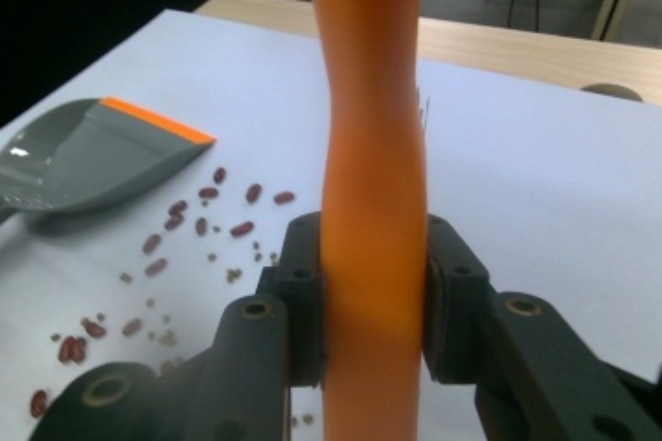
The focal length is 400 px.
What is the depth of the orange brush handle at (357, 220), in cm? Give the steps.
Physical size ≈ 2.1 cm
Edges: (321, 221), (424, 219)
Apparent size = √((424 - 321)² + (221 - 219)²) = 103 px
Distance = focal length · physical size / apparent size = 400 · 2.1 / 103 = 8.2 cm
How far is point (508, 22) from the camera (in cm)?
146.8
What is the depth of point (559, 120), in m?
0.293
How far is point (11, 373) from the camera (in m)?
0.258
